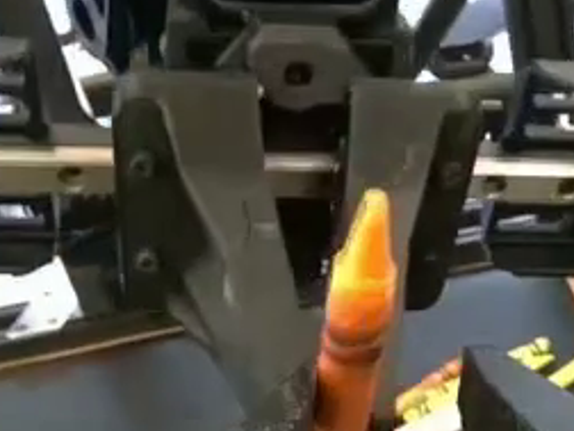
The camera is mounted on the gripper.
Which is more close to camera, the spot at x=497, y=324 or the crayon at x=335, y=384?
The crayon at x=335, y=384 is closer to the camera.

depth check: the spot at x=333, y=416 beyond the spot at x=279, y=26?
No

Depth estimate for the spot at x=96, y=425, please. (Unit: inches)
Roughly 19.0 in from the viewpoint.

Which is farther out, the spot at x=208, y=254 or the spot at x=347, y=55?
I think the spot at x=347, y=55.

